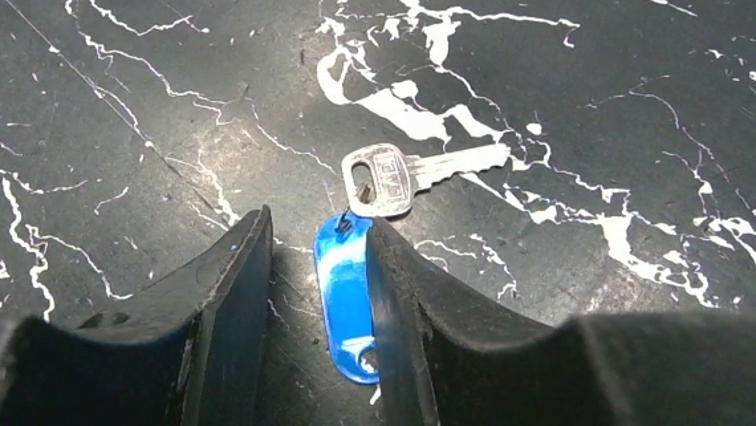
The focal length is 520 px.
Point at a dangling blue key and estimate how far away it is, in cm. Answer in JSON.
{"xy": [341, 236], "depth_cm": 15.3}
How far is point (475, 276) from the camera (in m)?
0.151
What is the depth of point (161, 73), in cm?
18.7
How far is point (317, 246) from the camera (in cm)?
15.4
